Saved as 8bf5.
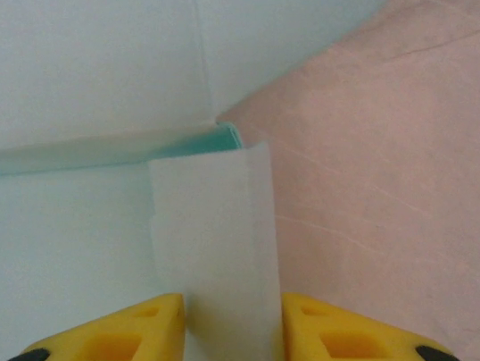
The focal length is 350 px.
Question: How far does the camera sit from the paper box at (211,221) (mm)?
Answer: 81 mm

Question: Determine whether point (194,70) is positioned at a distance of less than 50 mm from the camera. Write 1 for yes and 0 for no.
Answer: 0

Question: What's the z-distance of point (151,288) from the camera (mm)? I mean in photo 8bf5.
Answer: 121 mm

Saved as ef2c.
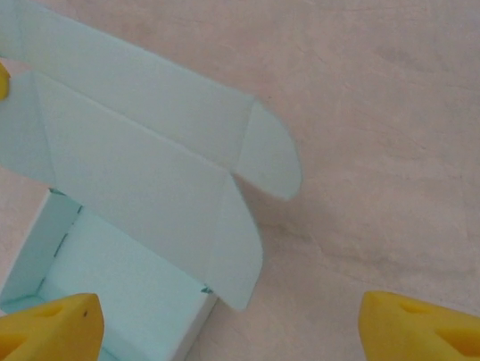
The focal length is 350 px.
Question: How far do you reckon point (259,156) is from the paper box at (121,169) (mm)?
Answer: 94 mm

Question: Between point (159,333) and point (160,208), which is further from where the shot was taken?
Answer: point (159,333)

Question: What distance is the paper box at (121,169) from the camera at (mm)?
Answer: 205 mm

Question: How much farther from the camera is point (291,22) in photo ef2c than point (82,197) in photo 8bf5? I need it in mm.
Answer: 179 mm

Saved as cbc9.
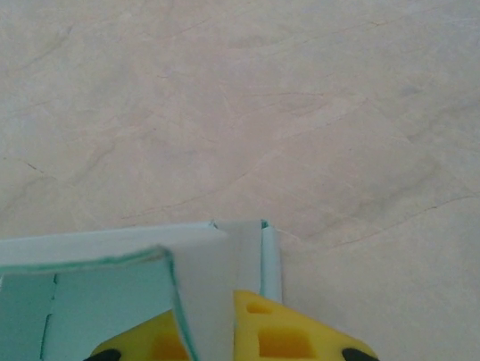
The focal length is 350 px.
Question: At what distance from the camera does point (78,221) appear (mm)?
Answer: 239 mm

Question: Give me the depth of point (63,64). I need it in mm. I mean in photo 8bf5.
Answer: 114 mm

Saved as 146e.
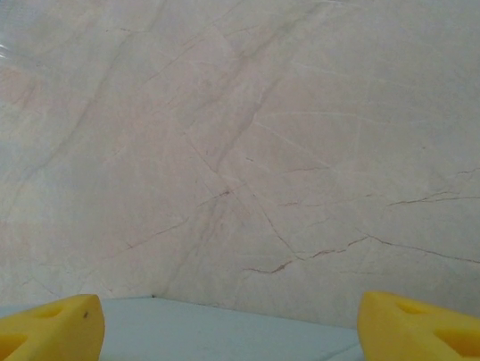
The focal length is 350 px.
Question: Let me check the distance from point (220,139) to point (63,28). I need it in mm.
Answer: 305 mm

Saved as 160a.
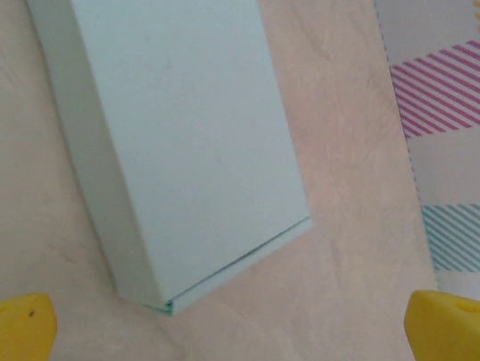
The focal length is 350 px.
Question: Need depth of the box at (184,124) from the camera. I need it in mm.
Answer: 145 mm

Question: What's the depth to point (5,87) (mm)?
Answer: 138 mm

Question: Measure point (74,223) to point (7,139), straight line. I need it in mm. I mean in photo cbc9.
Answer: 106 mm

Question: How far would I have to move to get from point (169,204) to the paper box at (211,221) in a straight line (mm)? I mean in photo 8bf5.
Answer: 12 mm

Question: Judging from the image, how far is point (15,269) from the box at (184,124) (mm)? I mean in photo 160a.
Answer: 89 mm

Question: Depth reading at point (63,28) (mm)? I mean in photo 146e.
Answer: 395 mm

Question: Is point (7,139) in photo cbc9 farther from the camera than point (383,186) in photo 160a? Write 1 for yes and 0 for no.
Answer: 0

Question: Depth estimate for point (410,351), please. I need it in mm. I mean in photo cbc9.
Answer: 179 mm

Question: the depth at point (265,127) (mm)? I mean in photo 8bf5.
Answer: 114 mm

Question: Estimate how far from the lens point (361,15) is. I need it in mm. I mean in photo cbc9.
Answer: 258 mm

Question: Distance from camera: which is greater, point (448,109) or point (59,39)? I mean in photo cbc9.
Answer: point (59,39)

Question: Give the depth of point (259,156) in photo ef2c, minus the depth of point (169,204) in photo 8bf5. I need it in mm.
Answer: 67 mm

